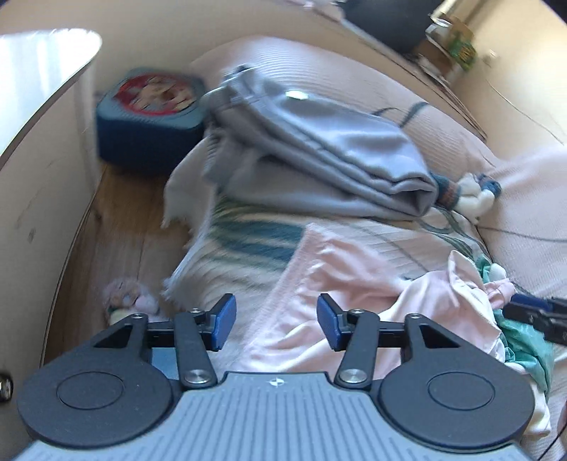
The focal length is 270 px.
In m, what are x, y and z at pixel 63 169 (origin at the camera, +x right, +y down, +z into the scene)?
(-0.269, -0.087, 0.249)

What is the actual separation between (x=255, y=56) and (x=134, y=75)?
0.356 meters

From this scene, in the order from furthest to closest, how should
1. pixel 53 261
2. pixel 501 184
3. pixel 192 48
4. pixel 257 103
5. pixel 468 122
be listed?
pixel 468 122, pixel 192 48, pixel 501 184, pixel 53 261, pixel 257 103

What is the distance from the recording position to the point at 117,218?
0.576 meters

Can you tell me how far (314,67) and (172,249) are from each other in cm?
49.5

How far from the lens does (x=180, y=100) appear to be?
0.540 metres

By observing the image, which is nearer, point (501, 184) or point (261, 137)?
point (261, 137)

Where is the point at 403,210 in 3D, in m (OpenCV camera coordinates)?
(0.171, -0.037, 0.328)

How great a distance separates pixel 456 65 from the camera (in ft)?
2.776

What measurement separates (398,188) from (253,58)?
360 mm

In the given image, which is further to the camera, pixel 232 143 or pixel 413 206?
pixel 413 206

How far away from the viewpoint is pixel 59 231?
27.8cm

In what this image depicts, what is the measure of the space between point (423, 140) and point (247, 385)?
561 millimetres

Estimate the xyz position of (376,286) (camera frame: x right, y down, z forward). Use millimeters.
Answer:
(89, 43, 222)

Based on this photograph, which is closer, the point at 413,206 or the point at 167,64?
the point at 413,206

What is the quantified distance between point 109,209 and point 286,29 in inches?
25.09

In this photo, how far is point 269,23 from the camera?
501 mm

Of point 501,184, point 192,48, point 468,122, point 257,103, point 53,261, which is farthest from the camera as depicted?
point 468,122

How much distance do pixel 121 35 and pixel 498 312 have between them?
971 millimetres

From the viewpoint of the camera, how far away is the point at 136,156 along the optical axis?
0.543 metres

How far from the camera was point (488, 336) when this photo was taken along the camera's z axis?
224 millimetres

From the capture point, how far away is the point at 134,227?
584 millimetres

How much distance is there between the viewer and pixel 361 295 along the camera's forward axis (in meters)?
0.221
